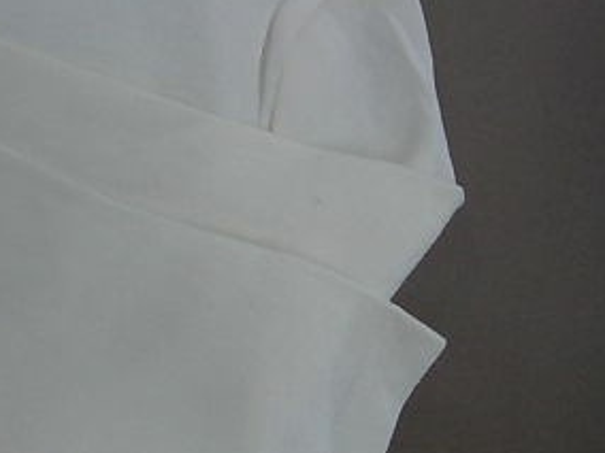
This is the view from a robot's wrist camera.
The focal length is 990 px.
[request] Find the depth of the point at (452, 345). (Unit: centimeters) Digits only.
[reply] 30.6
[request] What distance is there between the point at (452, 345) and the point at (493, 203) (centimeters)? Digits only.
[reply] 5.3
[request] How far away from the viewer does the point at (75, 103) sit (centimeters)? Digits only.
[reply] 26.8
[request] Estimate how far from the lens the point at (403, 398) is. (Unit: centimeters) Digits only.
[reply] 29.1
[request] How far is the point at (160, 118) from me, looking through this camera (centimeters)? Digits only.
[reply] 27.8
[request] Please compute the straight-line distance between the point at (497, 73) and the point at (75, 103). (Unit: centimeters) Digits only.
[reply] 15.1
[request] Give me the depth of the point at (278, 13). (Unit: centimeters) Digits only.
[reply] 30.4
